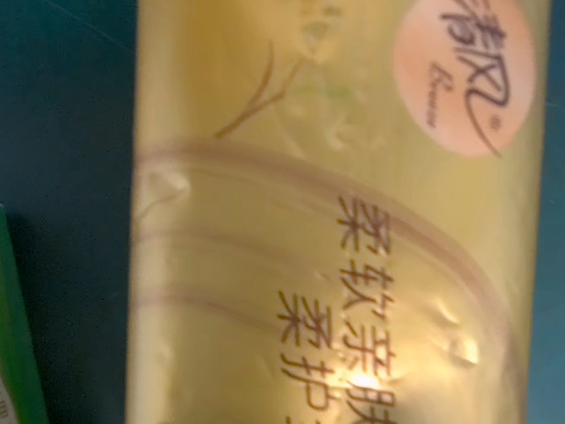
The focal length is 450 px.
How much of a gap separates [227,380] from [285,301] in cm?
1.7

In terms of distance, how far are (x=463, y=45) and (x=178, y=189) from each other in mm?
58

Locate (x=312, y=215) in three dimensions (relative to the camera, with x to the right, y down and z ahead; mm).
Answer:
(5, 1, 84)

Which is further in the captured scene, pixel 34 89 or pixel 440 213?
pixel 34 89

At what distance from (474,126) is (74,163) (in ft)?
0.404

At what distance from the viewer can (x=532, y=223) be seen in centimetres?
9.1

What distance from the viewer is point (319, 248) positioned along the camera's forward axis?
8.4 cm

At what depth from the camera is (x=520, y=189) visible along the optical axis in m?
0.089

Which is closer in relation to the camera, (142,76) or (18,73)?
(142,76)

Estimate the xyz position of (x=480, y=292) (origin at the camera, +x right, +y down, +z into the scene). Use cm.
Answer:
(3.8, 1.5, 8.5)

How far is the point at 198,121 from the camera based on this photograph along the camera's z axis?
8.4 cm

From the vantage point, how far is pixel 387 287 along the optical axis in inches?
3.31

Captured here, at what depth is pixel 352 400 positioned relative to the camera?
0.268ft

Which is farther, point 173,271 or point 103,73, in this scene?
point 103,73

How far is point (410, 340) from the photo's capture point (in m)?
0.084

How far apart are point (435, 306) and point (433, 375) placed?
1.2 cm

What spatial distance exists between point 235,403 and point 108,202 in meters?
0.094

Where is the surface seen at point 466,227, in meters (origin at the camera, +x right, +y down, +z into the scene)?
(0.035, 0.003, 0.086)

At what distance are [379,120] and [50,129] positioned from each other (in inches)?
4.57

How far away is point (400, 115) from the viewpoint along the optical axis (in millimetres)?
86

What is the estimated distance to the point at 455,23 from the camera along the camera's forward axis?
0.087 metres
